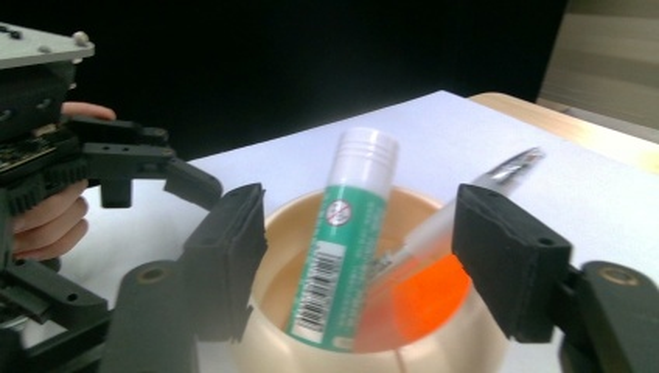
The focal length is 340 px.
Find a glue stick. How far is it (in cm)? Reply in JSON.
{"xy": [325, 314], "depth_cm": 11.3}
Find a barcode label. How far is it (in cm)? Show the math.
Position in the image: (319, 289)
Edges: (303, 286), (333, 295)
Apparent span = sqrt((333 - 303)^2 + (295 - 286)^2) = 31 px
Physical span ≈ 1.1 cm
Depth = focal length * physical span / apparent span = 340 * 1.1 / 31 = 12.1 cm
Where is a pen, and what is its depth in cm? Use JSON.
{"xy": [426, 243], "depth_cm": 12.4}
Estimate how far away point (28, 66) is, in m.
0.17
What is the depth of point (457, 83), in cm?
96.4
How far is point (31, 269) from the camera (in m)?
0.13
